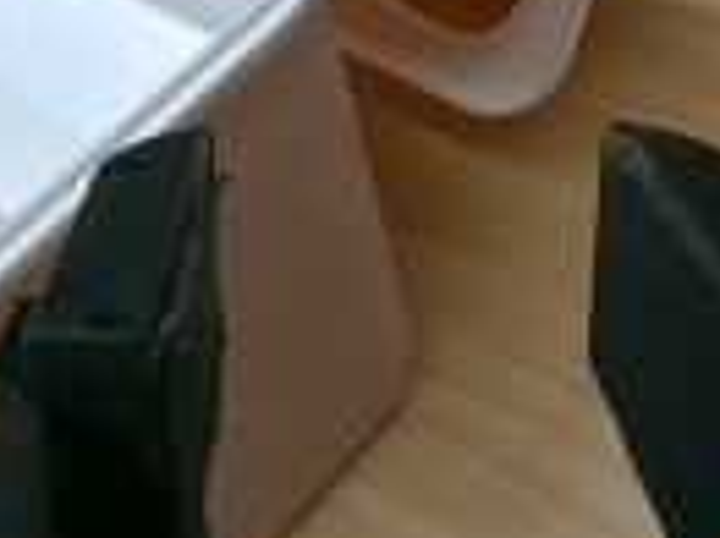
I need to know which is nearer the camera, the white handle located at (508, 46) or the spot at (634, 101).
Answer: The nearer one is the white handle located at (508, 46).
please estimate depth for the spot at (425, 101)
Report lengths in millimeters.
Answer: Close to 347 mm.
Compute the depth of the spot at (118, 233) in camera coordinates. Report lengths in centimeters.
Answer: That's 8.4 cm.
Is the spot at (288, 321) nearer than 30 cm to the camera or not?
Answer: yep
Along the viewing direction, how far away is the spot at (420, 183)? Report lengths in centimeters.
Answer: That's 32.9 cm.
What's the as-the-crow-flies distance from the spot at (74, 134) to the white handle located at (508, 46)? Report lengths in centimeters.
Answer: Just about 10.9 cm.
